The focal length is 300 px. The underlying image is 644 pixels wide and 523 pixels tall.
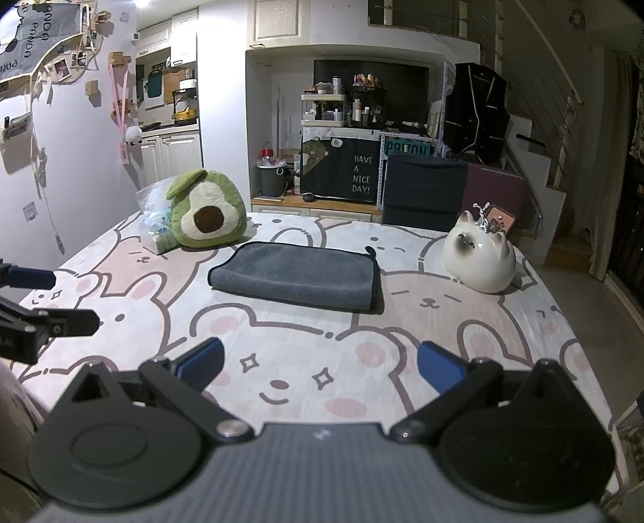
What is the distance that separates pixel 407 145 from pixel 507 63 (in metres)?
1.05

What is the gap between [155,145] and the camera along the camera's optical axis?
2.26m

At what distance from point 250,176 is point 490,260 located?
2.16m

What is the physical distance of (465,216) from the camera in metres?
0.57

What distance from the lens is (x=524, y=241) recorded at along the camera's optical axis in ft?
6.86

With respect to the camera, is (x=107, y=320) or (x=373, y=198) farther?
(x=373, y=198)

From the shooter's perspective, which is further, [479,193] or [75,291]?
[479,193]

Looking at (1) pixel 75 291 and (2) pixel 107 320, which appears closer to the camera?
(2) pixel 107 320

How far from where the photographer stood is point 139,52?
181.7 cm

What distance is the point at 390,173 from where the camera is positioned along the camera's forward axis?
125.7 cm

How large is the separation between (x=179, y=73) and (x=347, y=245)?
113.31 inches

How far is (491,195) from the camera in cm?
174.7

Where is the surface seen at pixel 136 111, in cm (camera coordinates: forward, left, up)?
(102.1, 84.4, 74.0)

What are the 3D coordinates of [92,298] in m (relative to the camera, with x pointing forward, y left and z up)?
(0.477, 0.467, -0.051)

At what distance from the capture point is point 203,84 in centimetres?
189.7

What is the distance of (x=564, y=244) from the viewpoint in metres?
2.06

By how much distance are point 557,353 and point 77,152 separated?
152.4 centimetres

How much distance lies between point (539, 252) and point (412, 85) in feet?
5.81

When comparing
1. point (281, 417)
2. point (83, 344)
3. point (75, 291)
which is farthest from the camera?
point (75, 291)

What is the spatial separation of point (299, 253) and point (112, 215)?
38.58 inches

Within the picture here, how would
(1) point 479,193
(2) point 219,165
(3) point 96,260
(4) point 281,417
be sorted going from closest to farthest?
1. (4) point 281,417
2. (3) point 96,260
3. (1) point 479,193
4. (2) point 219,165

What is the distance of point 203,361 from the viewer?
0.356ft

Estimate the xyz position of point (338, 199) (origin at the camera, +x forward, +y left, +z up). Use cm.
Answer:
(234.2, -13.6, 59.3)
